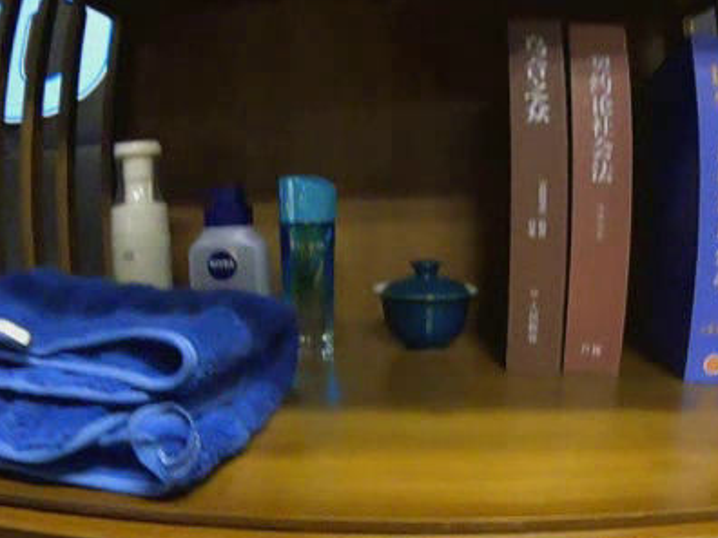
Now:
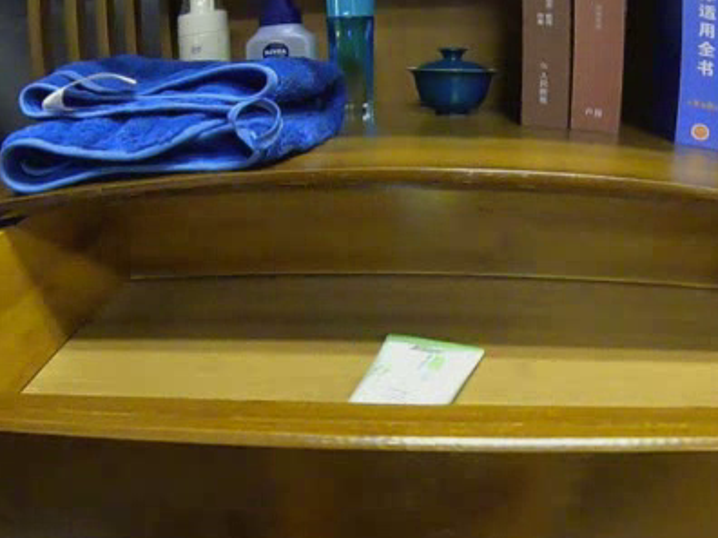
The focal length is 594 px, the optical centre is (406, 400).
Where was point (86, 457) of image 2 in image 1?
moved
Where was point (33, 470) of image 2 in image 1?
moved
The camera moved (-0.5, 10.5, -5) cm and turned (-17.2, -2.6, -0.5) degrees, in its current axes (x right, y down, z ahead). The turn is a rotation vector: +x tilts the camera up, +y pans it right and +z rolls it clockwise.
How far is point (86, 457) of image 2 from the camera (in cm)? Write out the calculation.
In image 1: it moved, so can't triangulate
Depth ≈ 11.2 cm
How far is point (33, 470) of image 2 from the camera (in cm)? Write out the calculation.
In image 1: it moved, so can't triangulate
Depth ≈ 11.6 cm
